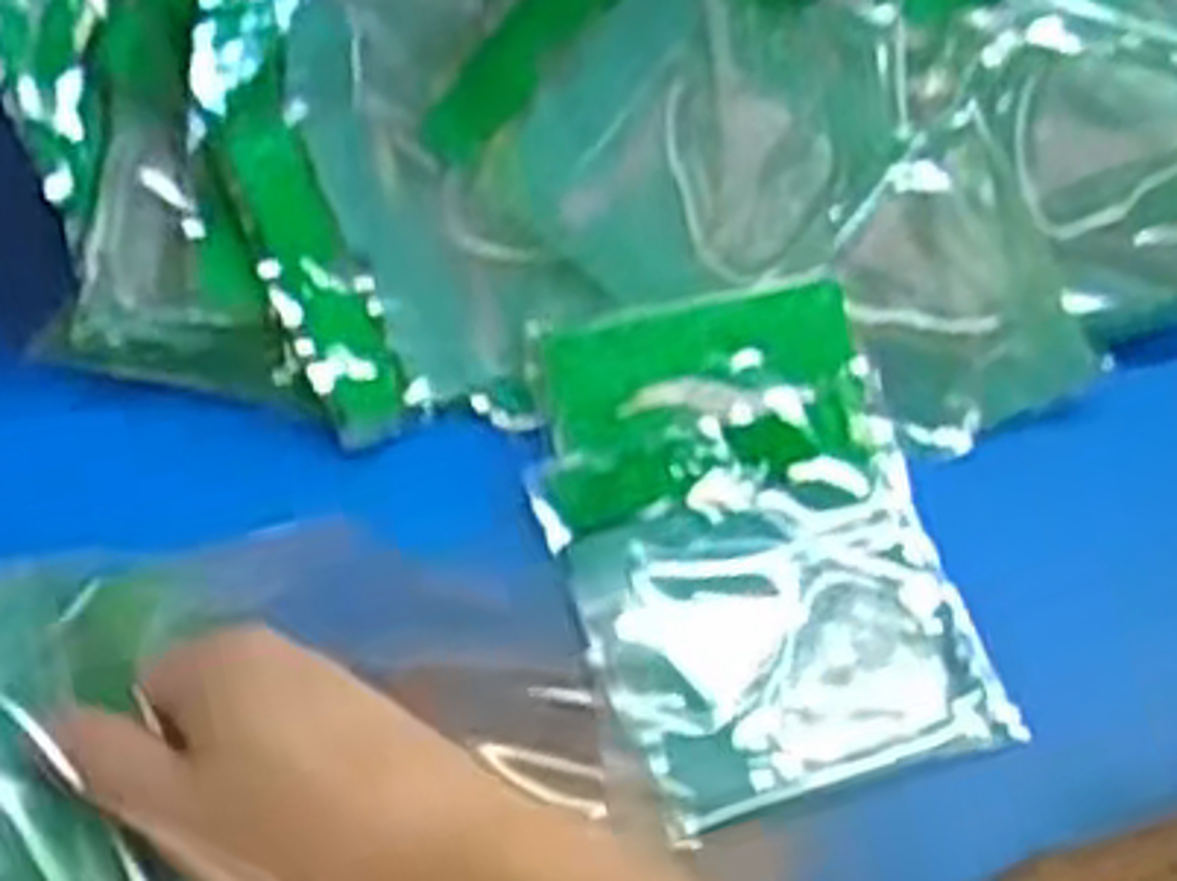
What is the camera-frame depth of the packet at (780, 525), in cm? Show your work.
Edge pixels: (667, 307), (838, 787)
True span parallel to the image plane ≈ 15.7 cm
Span in the image = √((838 − 667)² + (787 − 307)²) = 510 px
Focal length ≈ 1850 px
Depth = focal length × true span / span in the image = 1850 × 15.7 / 510 = 57.0 cm
